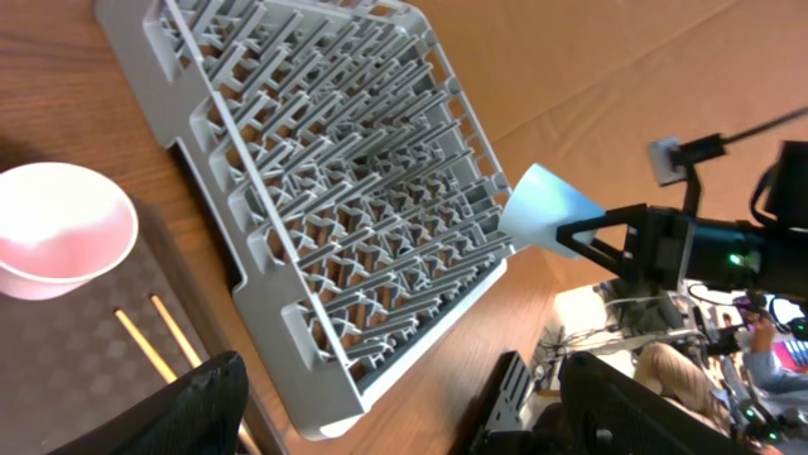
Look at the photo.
For alignment with the pink cup seen at (68, 216), the direction of travel is left.
The pink cup seen at (68, 216) lies ahead of the gripper tips, along the gripper axis, by 177 mm.
